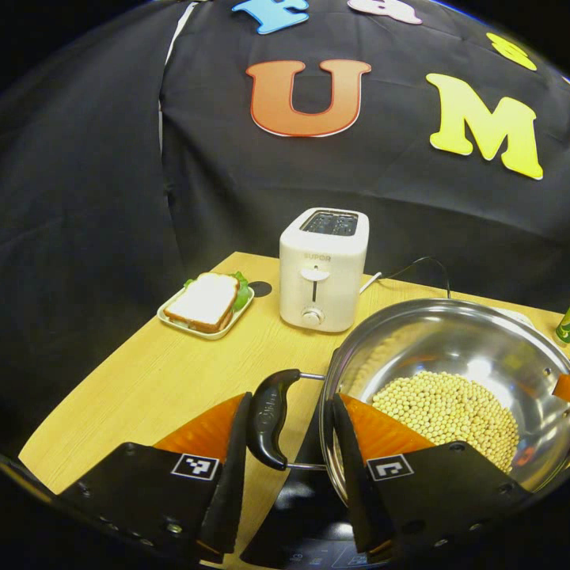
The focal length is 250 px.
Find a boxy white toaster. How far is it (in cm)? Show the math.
Pixel: (324, 240)
Edges: (280, 262), (362, 274)
Apparent size = sqrt((362 - 280)**2 + (274 - 262)**2) = 83 px
True size ~ 10.7 cm
Distance from the camera = focal length * true size / apparent size = 250 * 10.7 / 83 = 32.2 cm
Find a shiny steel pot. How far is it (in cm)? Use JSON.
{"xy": [438, 335], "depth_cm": 23.8}
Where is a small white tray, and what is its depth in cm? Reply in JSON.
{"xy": [177, 325], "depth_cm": 33.6}
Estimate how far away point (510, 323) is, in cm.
21.4
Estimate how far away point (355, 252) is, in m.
0.296
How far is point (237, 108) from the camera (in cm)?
44.6
